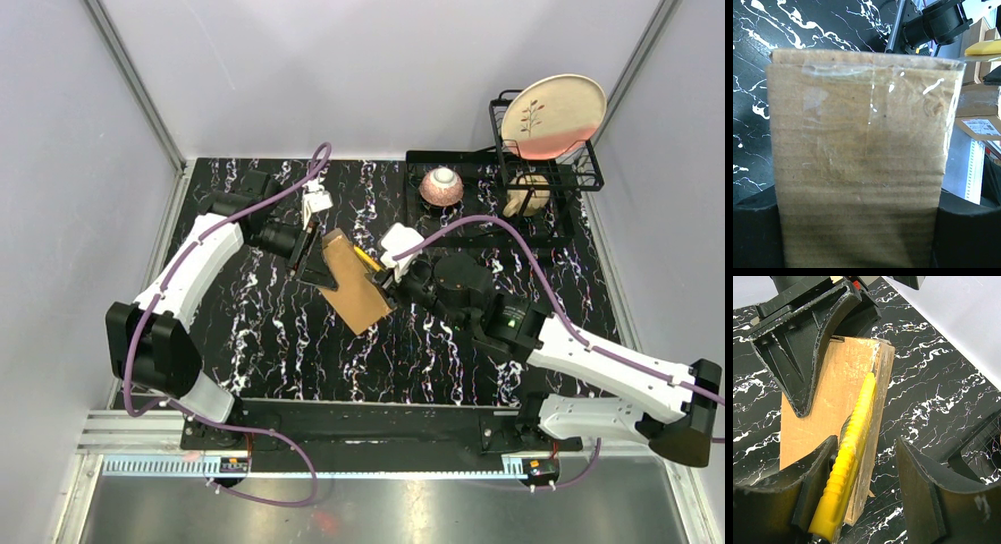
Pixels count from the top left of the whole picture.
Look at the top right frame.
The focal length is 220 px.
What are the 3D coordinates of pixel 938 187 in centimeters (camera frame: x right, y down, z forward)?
(2.3, 1.7, 6.9)

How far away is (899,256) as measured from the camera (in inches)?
2.90

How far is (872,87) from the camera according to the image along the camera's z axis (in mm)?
58

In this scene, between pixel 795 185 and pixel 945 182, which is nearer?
pixel 795 185

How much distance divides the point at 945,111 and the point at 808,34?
14.85 inches

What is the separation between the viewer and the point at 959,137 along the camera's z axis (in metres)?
0.713

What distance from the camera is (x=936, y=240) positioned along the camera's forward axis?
0.071 meters

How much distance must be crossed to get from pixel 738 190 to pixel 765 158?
0.180 ft

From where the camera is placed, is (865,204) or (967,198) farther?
(967,198)

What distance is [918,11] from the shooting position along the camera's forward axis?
58.3 centimetres

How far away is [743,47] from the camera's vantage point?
306 millimetres

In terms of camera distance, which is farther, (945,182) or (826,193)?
(945,182)

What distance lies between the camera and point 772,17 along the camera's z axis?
336 millimetres

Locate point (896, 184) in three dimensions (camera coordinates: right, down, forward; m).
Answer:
(0.009, 0.015, 0.066)

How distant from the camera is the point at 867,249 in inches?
2.82

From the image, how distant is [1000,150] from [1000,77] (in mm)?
907

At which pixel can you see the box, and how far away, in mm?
(858, 128), 60 mm

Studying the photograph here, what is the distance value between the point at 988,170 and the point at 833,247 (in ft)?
3.743
